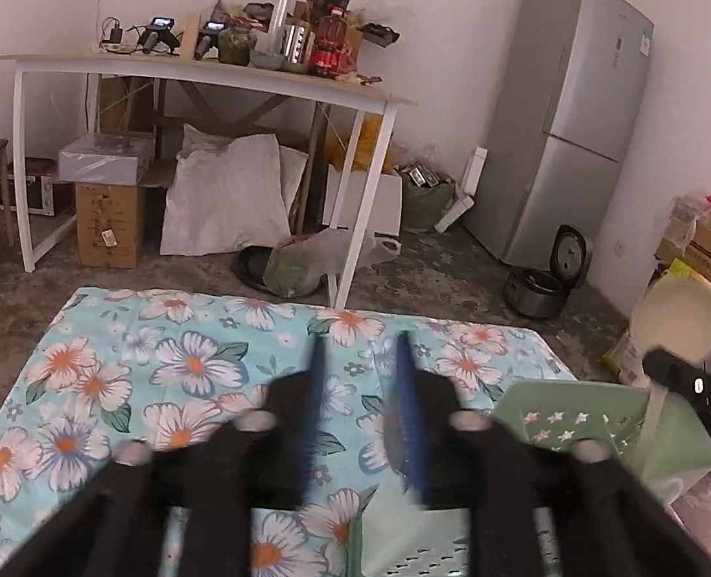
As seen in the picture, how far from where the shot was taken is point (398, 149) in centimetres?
207.0

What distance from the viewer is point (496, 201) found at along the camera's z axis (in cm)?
207.1

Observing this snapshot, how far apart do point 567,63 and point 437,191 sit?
3.155 feet

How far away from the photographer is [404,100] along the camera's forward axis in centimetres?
86.9

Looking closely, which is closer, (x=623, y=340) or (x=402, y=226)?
(x=623, y=340)

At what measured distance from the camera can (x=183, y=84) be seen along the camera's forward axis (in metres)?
1.587

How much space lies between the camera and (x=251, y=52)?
3.408ft

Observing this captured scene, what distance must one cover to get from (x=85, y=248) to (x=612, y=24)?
2.516 metres

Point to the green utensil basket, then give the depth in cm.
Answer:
[575,427], 17.6 cm

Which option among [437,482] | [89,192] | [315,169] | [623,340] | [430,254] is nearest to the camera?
[437,482]

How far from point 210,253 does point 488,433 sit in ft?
4.926

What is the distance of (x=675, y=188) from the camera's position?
4.881ft

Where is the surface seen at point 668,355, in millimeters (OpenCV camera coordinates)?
(175, 43, 170)

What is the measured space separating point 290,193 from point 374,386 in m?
1.332

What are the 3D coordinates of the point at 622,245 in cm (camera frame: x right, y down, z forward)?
(149.7, -20.5, 186.4)

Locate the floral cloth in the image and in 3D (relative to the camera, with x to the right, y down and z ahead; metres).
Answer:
(146, 385), at (-0.156, 0.076, 0.264)

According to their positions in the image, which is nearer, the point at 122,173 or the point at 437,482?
the point at 437,482

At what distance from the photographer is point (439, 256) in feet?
6.428

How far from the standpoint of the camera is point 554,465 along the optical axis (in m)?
0.065
